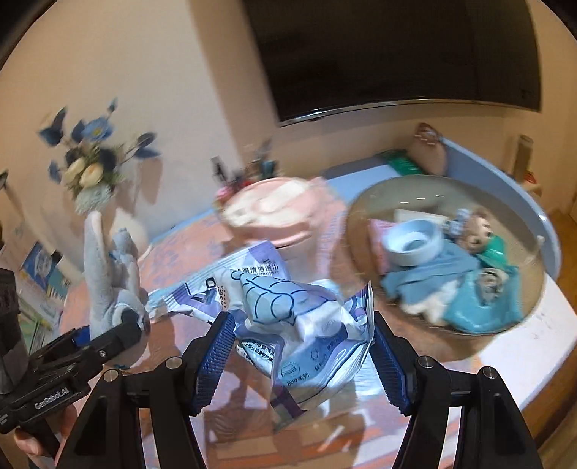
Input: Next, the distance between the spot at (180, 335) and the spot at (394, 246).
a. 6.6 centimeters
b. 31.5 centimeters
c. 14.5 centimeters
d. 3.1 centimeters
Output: b
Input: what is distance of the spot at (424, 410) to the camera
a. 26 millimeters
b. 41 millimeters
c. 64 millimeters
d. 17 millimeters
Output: b
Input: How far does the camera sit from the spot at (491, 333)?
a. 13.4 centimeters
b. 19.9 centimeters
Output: a
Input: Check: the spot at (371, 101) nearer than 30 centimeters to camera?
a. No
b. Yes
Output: a
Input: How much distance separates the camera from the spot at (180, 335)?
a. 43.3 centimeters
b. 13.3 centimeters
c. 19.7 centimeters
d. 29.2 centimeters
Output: d
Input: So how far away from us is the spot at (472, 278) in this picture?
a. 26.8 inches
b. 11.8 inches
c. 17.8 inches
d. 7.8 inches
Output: d
